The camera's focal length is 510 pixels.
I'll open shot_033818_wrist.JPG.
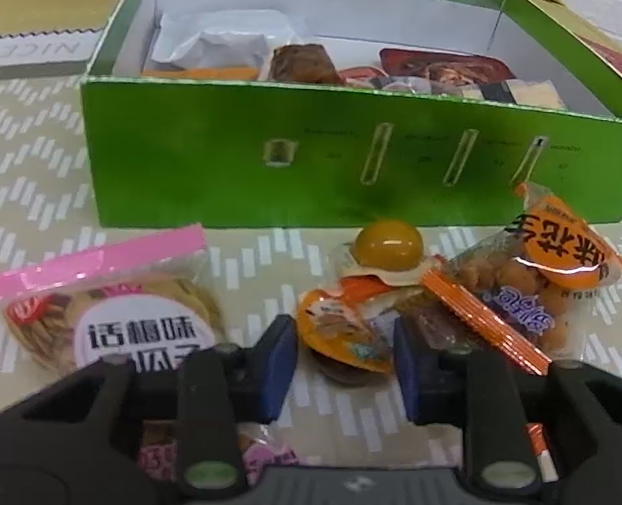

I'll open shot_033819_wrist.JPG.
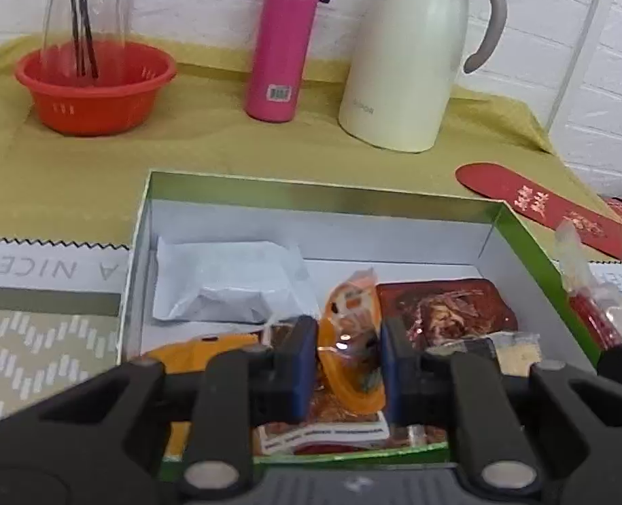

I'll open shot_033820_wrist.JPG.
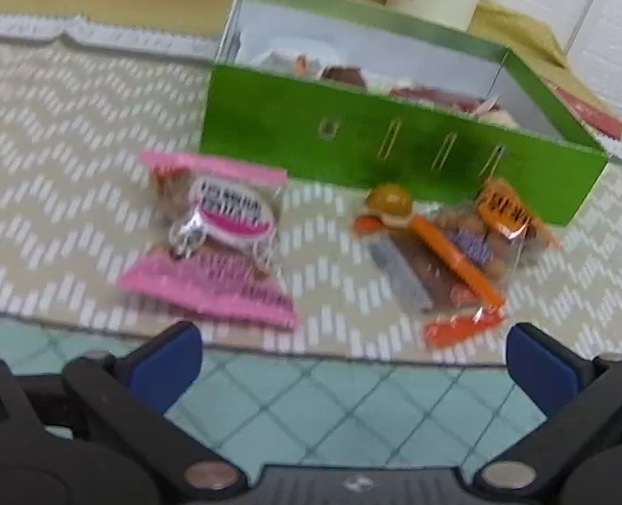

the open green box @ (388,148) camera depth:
0.301m
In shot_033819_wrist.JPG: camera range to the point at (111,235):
0.372m
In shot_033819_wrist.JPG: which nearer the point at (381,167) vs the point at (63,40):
the point at (63,40)
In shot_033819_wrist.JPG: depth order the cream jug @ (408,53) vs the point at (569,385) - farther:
the cream jug @ (408,53)
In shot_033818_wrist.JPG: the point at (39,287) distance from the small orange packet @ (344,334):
0.099m
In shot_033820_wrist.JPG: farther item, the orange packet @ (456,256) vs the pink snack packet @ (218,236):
the orange packet
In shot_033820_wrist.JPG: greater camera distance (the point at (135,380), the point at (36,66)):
the point at (36,66)
